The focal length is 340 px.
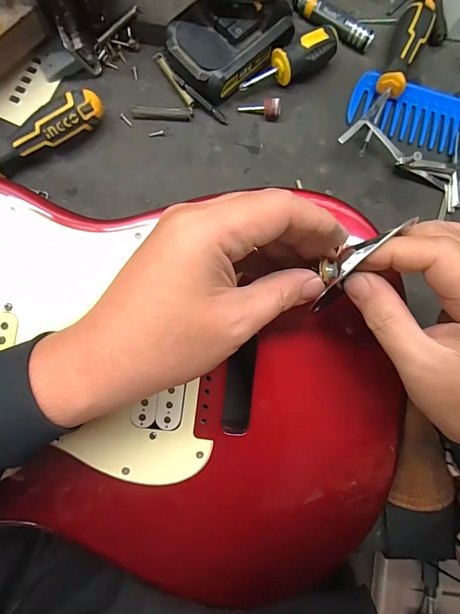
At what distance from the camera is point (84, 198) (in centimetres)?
31.0

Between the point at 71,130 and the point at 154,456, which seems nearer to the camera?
the point at 154,456

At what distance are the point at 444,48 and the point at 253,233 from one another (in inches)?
14.25

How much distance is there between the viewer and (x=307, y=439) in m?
0.266

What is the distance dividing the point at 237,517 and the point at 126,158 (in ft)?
1.032

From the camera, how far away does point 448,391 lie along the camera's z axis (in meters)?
0.190

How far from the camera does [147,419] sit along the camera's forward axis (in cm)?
24.7

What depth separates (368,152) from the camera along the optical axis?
0.330 metres

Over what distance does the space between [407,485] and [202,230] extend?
0.873 ft

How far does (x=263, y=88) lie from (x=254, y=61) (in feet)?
0.081

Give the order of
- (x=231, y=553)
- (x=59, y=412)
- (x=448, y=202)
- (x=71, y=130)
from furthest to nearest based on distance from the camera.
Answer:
1. (x=448, y=202)
2. (x=71, y=130)
3. (x=231, y=553)
4. (x=59, y=412)

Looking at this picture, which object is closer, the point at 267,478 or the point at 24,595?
the point at 267,478

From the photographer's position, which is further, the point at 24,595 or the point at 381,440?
the point at 24,595

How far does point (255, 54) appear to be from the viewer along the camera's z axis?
309 millimetres

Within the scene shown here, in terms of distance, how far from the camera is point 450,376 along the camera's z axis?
0.613ft

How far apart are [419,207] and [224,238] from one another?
0.253 m

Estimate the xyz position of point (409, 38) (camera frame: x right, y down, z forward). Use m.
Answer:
(0.165, -0.246, 0.315)

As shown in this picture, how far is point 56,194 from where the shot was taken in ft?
1.003

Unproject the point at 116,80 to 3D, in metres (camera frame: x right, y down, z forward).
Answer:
(-0.107, -0.213, 0.324)

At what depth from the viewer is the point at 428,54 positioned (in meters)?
0.349

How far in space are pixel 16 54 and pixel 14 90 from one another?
3.7 centimetres

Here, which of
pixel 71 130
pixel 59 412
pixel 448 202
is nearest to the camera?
pixel 59 412

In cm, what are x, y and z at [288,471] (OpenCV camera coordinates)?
(4.5, 12.6, 26.2)
